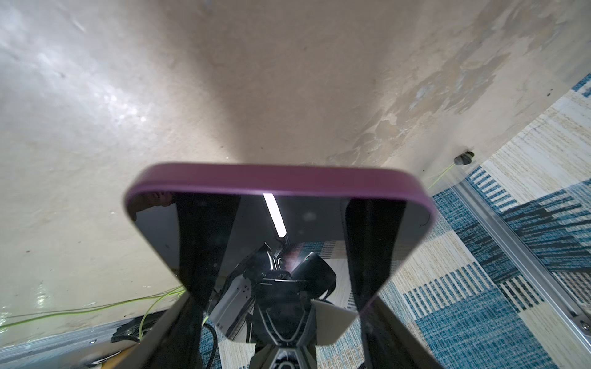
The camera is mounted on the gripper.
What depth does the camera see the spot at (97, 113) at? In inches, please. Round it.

Somewhere near 3 in.

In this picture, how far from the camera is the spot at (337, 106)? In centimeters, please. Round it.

It's about 11 cm away.

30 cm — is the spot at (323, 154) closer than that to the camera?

yes

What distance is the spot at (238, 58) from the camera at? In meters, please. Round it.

About 0.07 m from the camera.

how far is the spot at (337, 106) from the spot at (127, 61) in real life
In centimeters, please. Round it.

The distance is about 9 cm.

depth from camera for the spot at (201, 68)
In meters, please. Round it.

The camera is 0.07 m from the spot at (201, 68).

